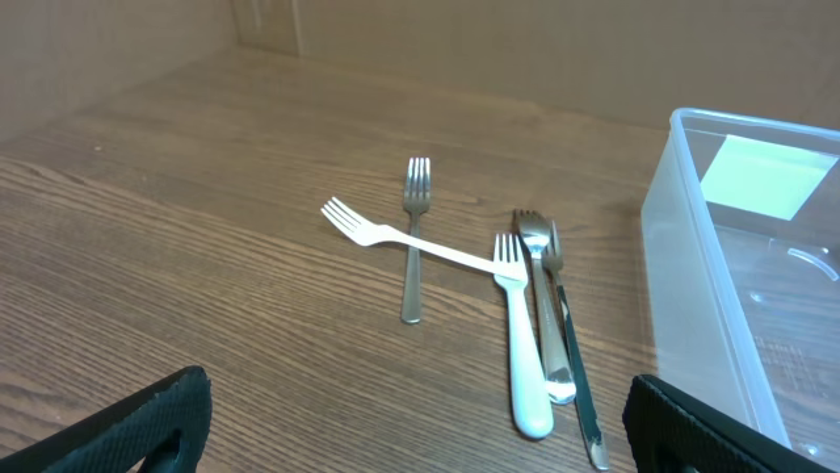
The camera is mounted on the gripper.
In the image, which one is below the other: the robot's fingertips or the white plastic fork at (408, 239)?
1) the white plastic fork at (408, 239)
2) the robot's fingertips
2

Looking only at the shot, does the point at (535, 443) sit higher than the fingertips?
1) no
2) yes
1

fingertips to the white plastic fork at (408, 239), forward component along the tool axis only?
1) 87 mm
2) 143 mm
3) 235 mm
3

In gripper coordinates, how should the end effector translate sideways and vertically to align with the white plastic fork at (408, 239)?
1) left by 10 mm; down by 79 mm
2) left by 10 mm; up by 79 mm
1

